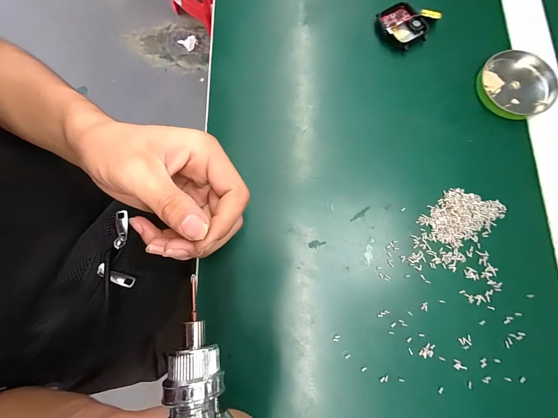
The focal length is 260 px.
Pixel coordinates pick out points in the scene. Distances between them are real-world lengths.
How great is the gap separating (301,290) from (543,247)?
0.21 m

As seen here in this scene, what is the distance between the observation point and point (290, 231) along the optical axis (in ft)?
0.73

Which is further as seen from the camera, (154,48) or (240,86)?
(154,48)

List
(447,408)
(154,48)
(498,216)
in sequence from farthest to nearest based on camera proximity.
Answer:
(154,48)
(498,216)
(447,408)

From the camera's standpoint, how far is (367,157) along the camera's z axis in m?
0.24

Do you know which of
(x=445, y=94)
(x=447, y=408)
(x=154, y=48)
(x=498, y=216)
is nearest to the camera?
(x=447, y=408)

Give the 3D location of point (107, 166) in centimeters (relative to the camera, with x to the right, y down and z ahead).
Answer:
(-9.7, -2.4, 14.8)

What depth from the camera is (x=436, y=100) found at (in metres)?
0.25

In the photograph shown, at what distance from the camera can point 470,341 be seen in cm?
20.2

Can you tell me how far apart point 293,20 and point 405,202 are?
211mm

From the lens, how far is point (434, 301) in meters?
0.21

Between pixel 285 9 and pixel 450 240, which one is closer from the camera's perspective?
pixel 450 240

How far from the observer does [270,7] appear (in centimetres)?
26.9

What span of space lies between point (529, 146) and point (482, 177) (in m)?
0.05

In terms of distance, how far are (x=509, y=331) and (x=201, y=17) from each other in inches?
47.50

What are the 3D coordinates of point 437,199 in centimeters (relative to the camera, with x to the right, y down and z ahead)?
(13.8, -0.8, 22.5)

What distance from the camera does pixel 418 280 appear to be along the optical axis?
0.21 m

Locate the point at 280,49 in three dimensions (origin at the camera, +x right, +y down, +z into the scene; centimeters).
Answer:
(0.1, -15.8, 25.8)

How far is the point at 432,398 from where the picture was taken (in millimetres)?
196

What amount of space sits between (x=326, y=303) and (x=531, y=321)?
160mm

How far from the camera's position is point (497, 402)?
0.19 meters

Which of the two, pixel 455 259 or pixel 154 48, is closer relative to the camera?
pixel 455 259

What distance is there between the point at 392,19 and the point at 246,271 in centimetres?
27.5
